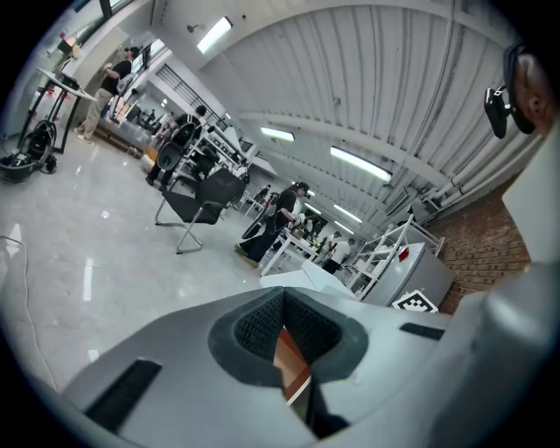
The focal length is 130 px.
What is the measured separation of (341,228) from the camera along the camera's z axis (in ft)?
16.620

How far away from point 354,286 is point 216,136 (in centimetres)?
515.2

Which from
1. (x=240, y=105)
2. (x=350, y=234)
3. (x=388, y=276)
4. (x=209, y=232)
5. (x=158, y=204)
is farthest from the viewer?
(x=350, y=234)

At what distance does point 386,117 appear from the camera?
1.310 meters

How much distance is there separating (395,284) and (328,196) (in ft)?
15.215

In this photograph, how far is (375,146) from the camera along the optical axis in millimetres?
1764

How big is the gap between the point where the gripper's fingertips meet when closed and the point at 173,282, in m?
1.229

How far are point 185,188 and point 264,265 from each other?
2826 millimetres

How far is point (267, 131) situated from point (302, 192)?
2365 millimetres

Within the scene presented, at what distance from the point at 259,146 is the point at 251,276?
15.760 feet

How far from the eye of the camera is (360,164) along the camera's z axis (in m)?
2.100

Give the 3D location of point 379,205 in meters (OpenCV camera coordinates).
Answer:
(2.839, -0.499, 3.371)

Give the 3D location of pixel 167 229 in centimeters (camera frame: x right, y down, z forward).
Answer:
(-137.6, 9.0, 129.9)

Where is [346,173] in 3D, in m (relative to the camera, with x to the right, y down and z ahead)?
(1.781, -1.360, 3.385)

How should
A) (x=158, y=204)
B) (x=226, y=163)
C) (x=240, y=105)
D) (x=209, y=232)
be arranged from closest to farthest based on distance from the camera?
(x=158, y=204) < (x=209, y=232) < (x=240, y=105) < (x=226, y=163)

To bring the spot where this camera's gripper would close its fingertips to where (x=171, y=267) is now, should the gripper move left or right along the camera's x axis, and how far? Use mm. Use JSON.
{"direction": "left", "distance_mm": 993}

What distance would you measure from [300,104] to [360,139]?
4.479ft

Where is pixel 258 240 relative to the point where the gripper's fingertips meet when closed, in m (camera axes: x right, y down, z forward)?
(-0.402, 0.246, 2.054)

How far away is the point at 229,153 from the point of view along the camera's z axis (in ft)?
13.139

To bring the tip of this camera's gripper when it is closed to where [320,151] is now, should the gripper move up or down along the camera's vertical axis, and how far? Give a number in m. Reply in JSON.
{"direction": "up", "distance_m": 1.942}

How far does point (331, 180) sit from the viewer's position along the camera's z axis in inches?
160.37

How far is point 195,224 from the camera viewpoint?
1.937 meters

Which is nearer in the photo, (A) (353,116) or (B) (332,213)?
(A) (353,116)

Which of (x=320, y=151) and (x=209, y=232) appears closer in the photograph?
(x=209, y=232)

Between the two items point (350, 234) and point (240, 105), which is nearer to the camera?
point (240, 105)

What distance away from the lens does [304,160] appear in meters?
4.237

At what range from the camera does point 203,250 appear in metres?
1.526
